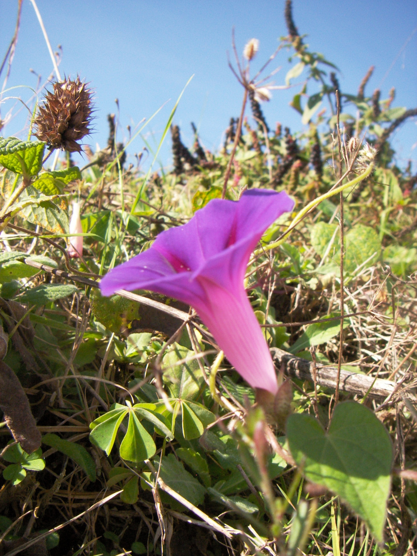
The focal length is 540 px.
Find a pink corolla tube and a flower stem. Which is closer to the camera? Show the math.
Pink corolla tube: pixel (213, 276), depth ≈ 14.2 cm
Flower stem: pixel (313, 206), depth ≈ 18.1 cm
Depths: 14.2 < 18.1
Closer: pink corolla tube
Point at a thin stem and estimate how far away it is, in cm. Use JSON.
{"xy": [341, 248], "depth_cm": 18.2}
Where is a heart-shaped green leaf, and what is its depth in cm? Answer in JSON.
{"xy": [347, 458], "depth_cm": 13.3}
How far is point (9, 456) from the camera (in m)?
0.174
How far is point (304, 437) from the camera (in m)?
0.134
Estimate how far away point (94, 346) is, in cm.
22.2
